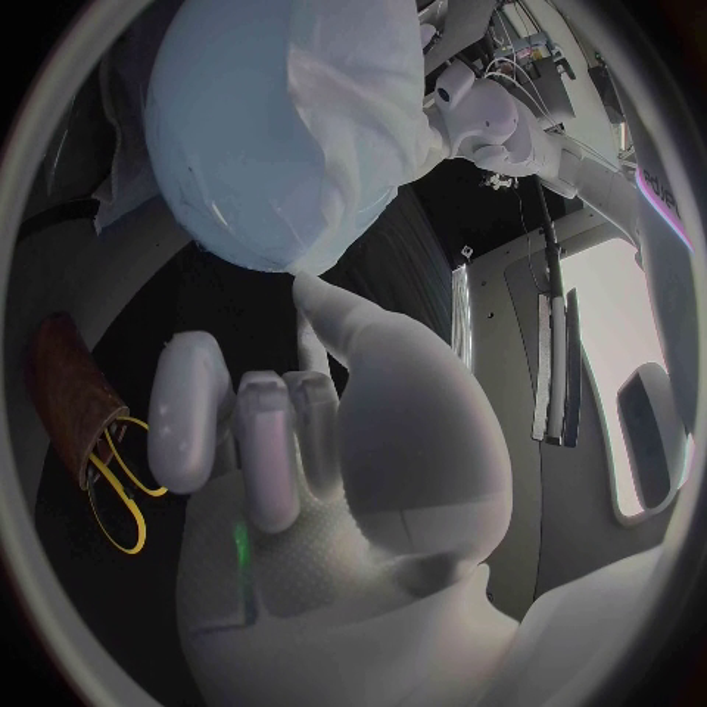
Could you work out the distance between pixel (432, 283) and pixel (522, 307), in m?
0.89 meters.
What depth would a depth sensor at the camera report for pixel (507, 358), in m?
1.32 meters.
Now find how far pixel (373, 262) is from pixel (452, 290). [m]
1.54 meters.
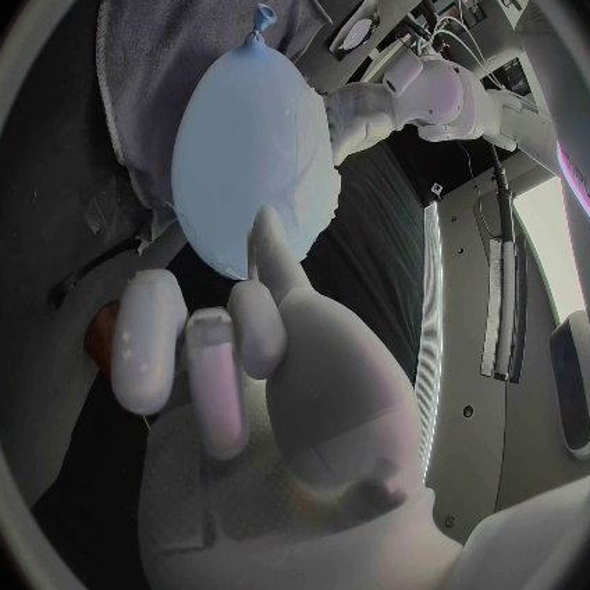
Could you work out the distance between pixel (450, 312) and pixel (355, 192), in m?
1.18 meters.
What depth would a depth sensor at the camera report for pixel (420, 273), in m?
1.66 meters.
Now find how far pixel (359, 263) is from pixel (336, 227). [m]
0.25 meters.
